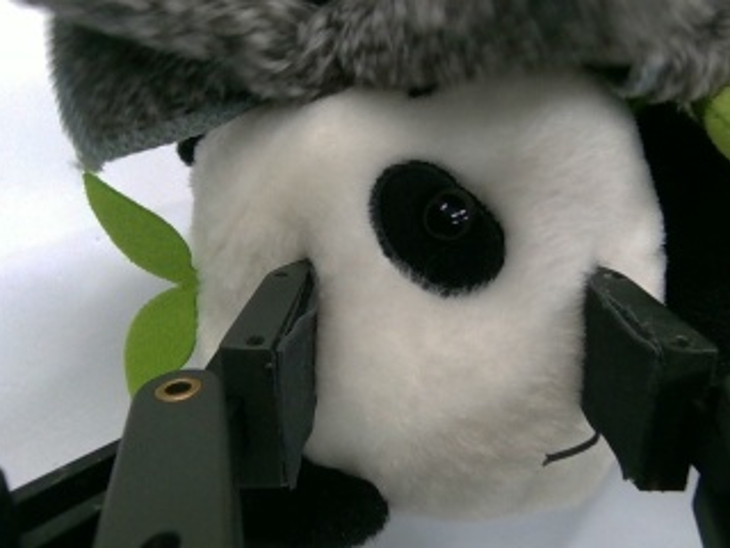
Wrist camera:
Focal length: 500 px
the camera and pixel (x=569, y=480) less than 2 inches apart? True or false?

false

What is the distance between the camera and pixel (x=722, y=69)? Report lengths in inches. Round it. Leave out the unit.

4

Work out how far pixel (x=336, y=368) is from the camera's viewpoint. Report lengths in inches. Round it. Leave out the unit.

4

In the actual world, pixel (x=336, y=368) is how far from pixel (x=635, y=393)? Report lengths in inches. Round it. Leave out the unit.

2

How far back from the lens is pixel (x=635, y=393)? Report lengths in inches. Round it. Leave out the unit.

3

